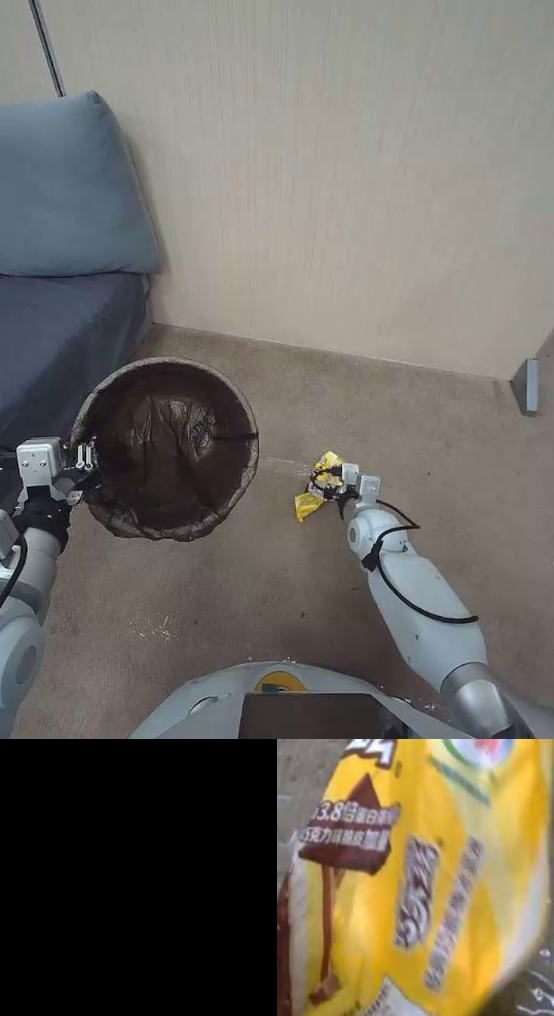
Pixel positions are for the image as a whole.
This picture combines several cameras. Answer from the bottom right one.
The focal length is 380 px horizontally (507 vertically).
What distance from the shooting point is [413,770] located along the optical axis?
4.58 inches

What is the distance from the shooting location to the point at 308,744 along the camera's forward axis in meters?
0.152

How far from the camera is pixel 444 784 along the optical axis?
0.116 meters

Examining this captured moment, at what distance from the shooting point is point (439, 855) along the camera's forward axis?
0.111 meters

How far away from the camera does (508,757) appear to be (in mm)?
117

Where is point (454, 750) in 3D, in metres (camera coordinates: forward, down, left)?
(0.117, -0.028, -0.012)

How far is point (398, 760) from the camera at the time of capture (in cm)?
11.6

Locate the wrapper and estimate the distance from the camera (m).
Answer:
(441, 863), 0.109 m

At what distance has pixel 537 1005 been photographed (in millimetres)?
117

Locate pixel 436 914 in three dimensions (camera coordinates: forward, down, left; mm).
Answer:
(103, 8, -6)

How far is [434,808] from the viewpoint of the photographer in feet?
0.376
